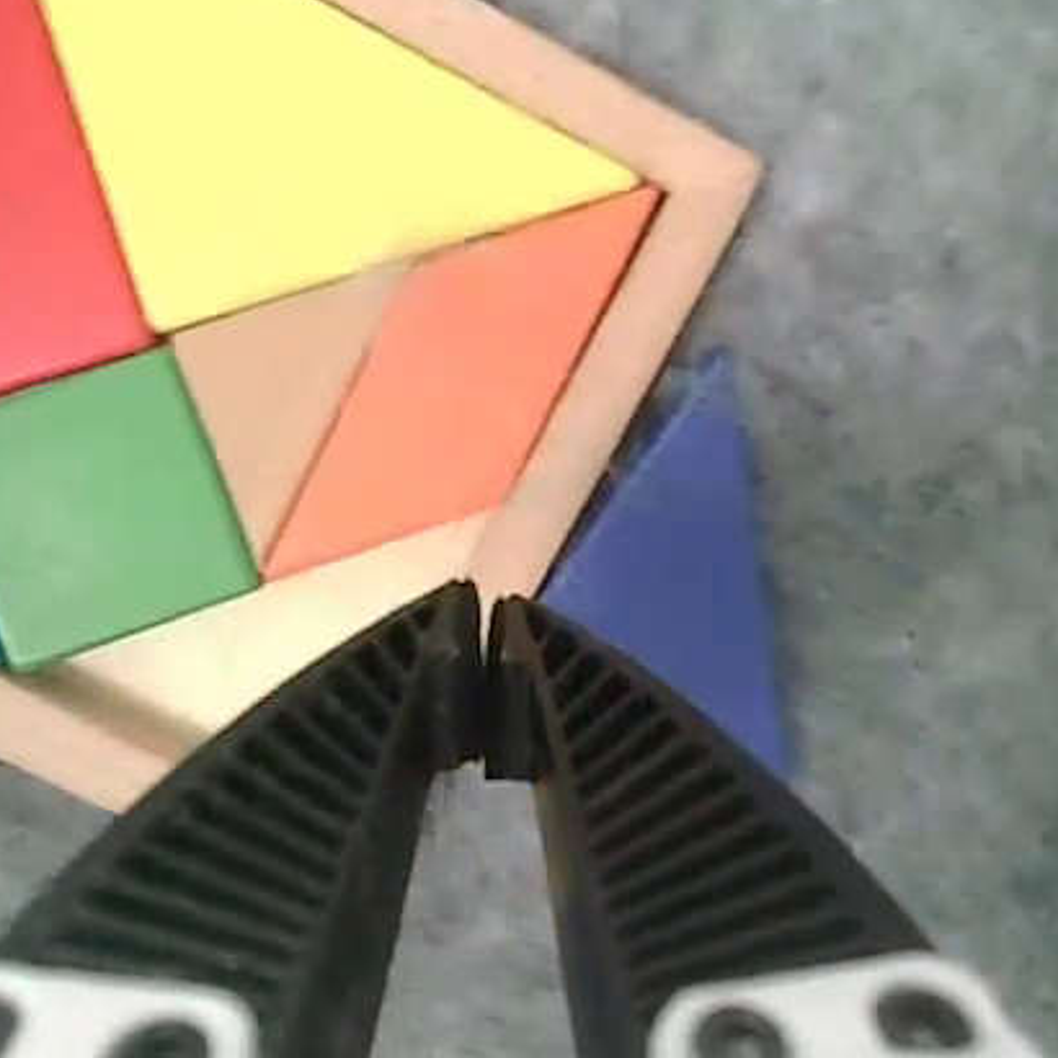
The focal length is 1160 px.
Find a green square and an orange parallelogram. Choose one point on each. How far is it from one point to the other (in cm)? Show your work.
Green square: pixel (91, 507), depth ≈ 15.7 cm
Orange parallelogram: pixel (470, 375), depth ≈ 15.9 cm
Offset in the image plane ≈ 5.4 cm
Depth offset = 15.9 − 15.7 = 0.2 cm
Straight-line distance = √(offset in the image plane² + depth offset²) = √(5.4² + 0.2²) = 5.4 cm
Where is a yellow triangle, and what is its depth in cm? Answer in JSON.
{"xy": [274, 114], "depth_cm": 15.5}
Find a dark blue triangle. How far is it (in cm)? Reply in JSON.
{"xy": [682, 566], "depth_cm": 16.3}
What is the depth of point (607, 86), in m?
0.157
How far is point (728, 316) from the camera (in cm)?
16.7
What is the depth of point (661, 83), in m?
0.165
